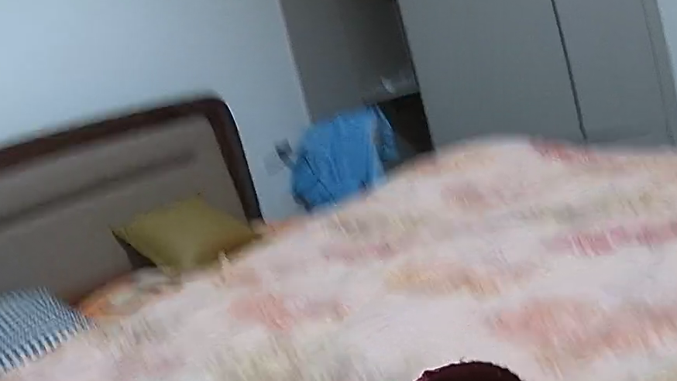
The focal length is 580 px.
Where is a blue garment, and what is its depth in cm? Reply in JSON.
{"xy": [341, 154], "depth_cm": 274.8}
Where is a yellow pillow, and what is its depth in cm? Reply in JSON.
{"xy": [186, 235], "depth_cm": 178.9}
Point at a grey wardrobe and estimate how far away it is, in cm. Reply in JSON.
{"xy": [526, 4], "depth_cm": 256.0}
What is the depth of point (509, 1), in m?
2.598
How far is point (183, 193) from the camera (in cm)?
202.0
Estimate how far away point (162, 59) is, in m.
2.205
